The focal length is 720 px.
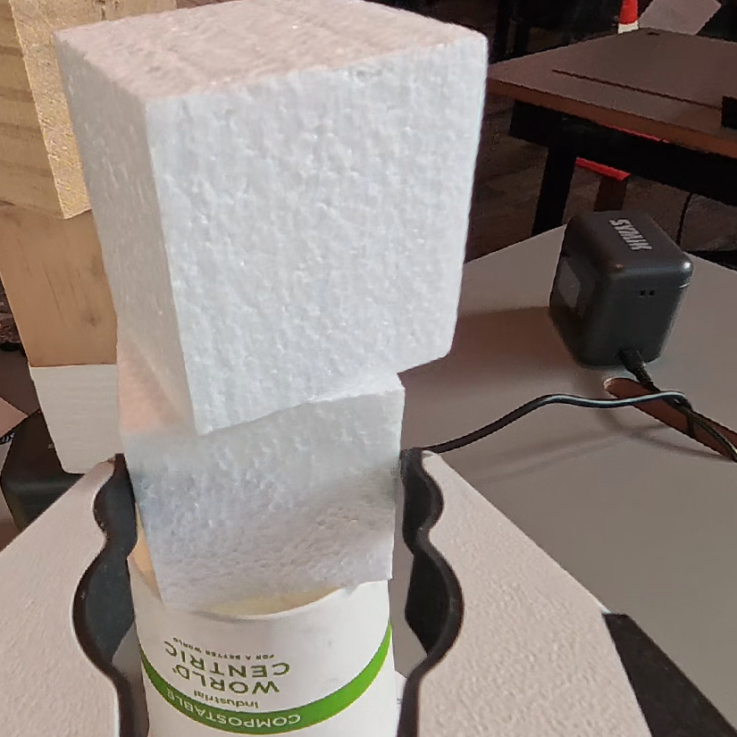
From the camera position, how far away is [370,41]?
108mm

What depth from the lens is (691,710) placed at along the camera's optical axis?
0.255 ft

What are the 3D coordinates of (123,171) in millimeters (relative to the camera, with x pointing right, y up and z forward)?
(-34, 26, 102)

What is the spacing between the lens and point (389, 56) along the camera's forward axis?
4.03 inches

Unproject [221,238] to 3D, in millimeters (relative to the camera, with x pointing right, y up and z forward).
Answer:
(-20, 17, 100)

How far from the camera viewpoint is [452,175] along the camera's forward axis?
11.4 centimetres

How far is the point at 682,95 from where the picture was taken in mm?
1937

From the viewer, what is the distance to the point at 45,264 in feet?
0.675

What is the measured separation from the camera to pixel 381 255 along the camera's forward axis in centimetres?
11.4

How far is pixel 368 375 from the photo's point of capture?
124mm

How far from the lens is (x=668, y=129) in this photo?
69.34 inches

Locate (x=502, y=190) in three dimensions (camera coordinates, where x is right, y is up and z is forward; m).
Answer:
(0.568, 0.756, 3.609)
